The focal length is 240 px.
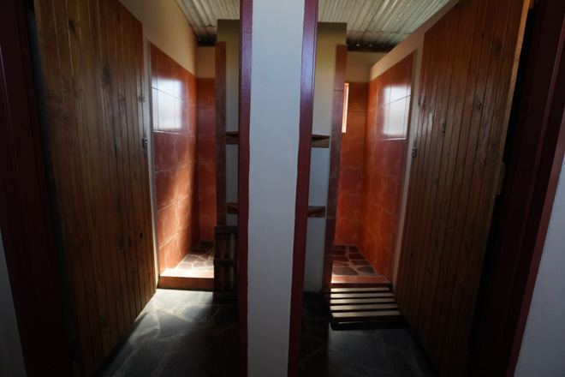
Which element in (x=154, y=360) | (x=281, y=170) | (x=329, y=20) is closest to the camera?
(x=281, y=170)

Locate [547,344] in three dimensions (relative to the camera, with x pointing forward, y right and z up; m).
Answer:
(1.14, 1.27, -0.75)

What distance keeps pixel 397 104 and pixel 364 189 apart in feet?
4.25

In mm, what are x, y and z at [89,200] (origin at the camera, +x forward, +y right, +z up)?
(1471, -1197, -77)

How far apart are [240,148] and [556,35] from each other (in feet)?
4.62

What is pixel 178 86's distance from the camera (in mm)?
2820

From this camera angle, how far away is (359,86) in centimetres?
343

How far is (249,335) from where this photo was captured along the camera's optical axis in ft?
3.59

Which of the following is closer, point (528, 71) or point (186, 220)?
point (528, 71)

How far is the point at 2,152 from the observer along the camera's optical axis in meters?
1.10

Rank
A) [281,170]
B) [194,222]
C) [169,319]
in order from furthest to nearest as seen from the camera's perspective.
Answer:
1. [194,222]
2. [169,319]
3. [281,170]

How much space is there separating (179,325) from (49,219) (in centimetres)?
131

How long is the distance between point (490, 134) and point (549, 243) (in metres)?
0.58

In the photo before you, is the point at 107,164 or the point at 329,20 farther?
the point at 329,20

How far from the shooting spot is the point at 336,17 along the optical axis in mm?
2633

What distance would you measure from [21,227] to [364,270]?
9.89ft

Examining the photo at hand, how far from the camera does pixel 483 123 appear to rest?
1340 mm

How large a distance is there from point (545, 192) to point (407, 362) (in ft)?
4.86

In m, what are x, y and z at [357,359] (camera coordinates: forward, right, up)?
(1.77, 0.56, -1.27)

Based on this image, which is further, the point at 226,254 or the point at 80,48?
the point at 226,254

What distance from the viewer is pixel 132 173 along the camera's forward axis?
189cm

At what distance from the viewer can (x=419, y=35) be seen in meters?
2.18

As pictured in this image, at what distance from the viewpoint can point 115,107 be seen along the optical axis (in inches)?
65.7
